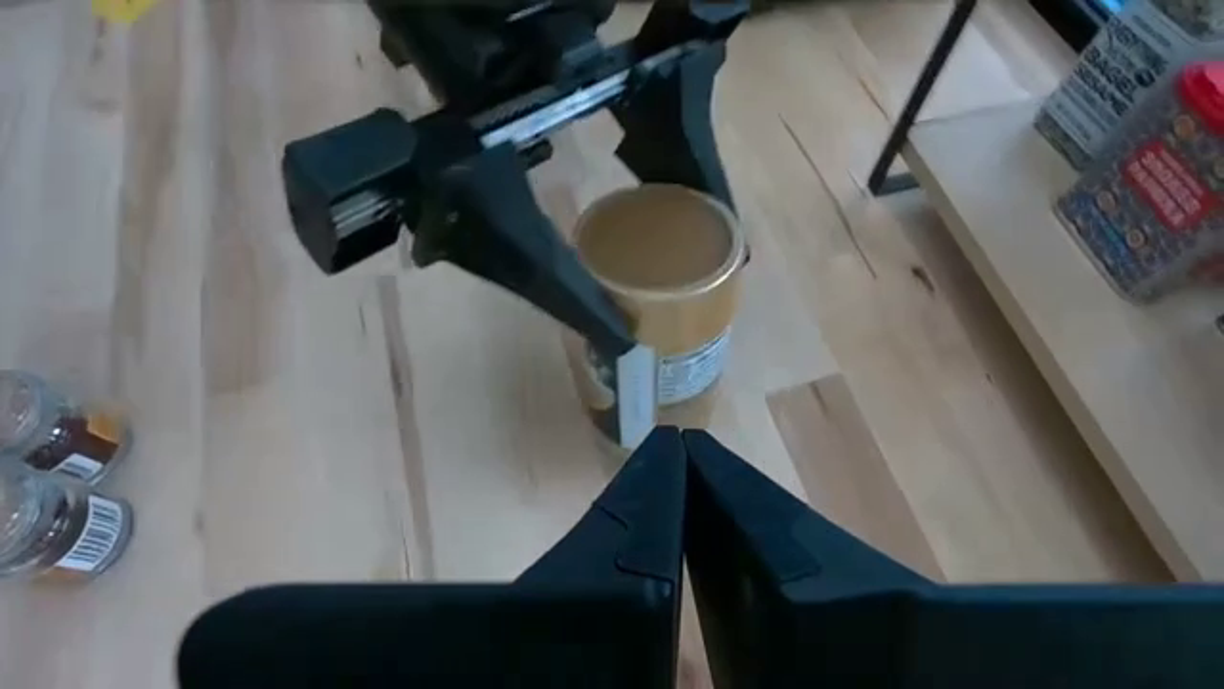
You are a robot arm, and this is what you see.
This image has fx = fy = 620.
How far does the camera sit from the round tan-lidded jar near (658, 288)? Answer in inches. 7.8 in.
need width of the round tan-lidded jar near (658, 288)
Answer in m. I'd say 0.047 m.
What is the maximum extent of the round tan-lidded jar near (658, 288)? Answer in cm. Approximately 7.1 cm.
